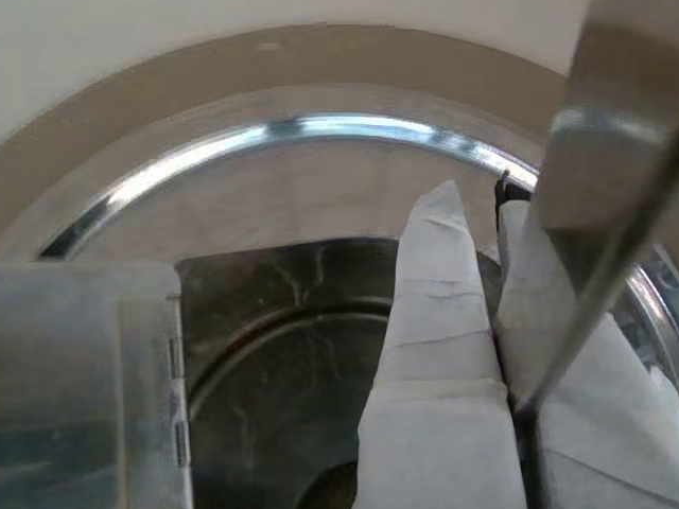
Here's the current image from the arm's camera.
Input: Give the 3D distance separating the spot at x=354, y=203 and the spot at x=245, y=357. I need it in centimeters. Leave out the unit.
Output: 6.0
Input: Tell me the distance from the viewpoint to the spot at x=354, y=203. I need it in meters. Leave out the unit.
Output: 0.227
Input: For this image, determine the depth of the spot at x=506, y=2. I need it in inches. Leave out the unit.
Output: 10.1
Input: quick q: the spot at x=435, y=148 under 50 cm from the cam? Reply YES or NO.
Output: YES
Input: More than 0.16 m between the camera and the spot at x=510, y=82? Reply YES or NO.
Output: YES
